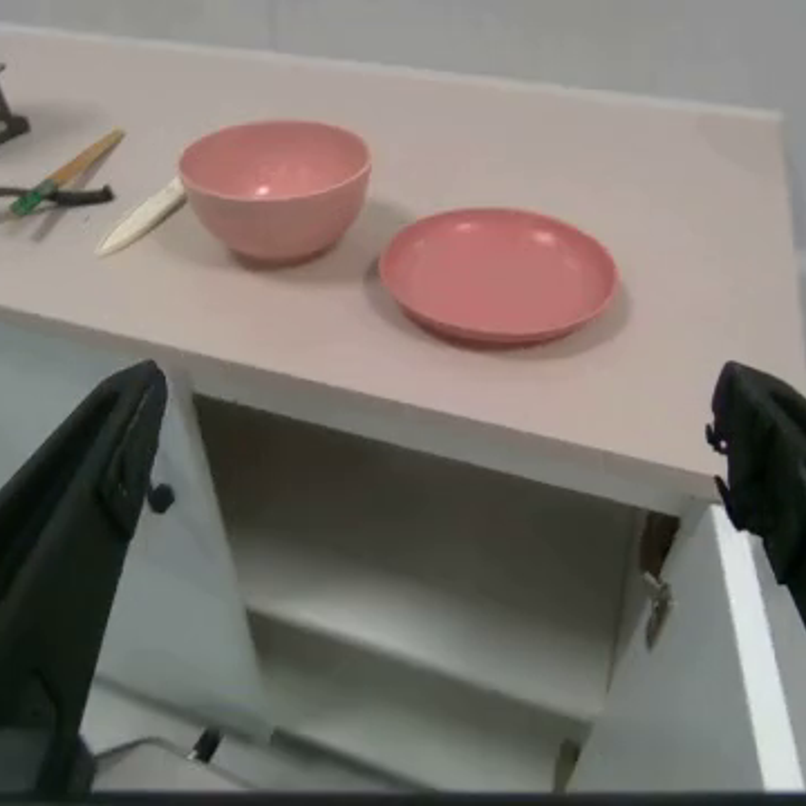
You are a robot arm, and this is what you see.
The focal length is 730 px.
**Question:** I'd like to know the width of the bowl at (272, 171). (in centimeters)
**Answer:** 12.5 cm.

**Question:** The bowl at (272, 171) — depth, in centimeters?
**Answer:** 58.7 cm.

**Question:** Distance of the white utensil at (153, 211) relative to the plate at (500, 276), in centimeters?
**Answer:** 28.9 cm.

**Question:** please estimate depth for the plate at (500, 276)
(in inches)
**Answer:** 21.4 in.

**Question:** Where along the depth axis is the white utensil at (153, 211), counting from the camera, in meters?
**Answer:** 0.599 m.

